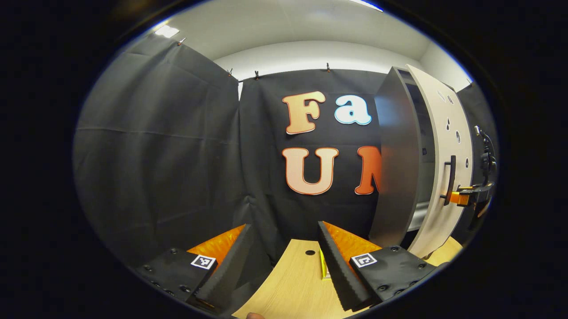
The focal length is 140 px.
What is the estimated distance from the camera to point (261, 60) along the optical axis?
0.988 metres

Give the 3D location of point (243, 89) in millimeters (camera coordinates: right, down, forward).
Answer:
(-298, -622, 934)

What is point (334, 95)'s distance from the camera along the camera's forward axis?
2.647 feet

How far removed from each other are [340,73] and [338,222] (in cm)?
117.9

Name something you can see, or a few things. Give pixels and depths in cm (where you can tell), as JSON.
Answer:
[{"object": "black handle", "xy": [451, 177]}, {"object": "wooden table", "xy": [297, 283]}, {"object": "grey cabinet", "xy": [395, 164], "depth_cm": 42.6}]

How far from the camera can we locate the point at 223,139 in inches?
30.30

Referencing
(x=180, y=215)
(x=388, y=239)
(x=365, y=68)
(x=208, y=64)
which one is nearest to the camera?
(x=388, y=239)

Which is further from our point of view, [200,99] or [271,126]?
[271,126]

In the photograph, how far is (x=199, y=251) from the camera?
7.6 cm

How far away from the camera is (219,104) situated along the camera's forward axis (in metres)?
0.734

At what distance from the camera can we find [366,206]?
711mm

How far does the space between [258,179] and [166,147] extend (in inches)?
24.59

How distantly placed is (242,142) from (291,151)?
0.341 meters

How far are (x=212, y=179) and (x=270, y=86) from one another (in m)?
0.833

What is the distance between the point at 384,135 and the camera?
20.60 inches

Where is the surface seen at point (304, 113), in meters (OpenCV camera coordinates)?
(0.139, -0.347, 0.862)

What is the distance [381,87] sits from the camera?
430 millimetres

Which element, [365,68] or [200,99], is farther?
[365,68]
